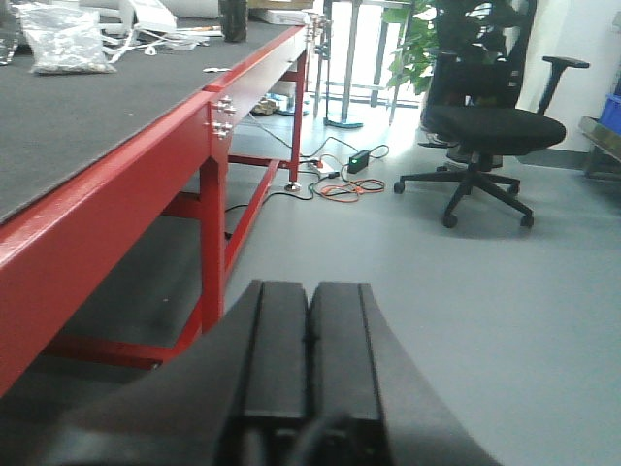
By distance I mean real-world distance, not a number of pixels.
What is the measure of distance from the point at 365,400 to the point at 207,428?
2.6cm

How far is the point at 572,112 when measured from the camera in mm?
2546

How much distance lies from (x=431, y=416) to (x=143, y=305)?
146.7 centimetres

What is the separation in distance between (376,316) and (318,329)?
0.048ft

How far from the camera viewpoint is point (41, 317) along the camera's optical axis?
37.7 centimetres

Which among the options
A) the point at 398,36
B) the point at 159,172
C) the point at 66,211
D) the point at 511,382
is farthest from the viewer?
the point at 398,36

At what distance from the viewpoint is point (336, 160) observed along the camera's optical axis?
8.400 feet

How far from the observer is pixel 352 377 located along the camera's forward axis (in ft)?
0.272

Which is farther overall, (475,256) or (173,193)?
(475,256)

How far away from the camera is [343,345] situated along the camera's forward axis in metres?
0.092

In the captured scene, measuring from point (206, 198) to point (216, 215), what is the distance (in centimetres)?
3.9

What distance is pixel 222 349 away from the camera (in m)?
0.088

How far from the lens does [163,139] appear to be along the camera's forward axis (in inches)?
23.71

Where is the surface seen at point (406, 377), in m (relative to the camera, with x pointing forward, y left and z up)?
(0.083, -0.019, -0.029)

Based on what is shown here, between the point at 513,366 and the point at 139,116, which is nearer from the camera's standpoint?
the point at 139,116

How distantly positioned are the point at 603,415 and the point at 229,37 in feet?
4.533

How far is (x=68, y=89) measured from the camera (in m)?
0.760

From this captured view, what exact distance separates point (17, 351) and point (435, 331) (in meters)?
1.277

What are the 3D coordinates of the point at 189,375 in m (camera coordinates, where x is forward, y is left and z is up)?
(0.080, 0.018, -0.027)

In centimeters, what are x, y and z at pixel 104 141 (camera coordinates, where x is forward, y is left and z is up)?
(55.7, 22.3, 8.1)

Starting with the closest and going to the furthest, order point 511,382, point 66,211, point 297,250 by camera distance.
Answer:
point 66,211 → point 511,382 → point 297,250

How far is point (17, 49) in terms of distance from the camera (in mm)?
1027
